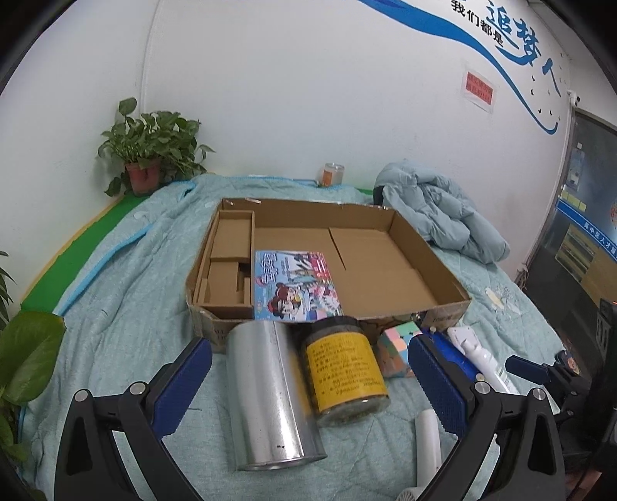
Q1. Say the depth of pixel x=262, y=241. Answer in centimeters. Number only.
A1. 59.7

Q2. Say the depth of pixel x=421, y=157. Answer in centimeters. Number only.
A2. 111.9

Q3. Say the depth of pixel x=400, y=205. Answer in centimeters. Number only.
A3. 71.8

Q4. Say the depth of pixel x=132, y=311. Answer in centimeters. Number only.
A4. 35.7

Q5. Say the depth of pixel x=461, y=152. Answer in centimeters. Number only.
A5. 111.1

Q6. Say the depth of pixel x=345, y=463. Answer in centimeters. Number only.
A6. 22.6

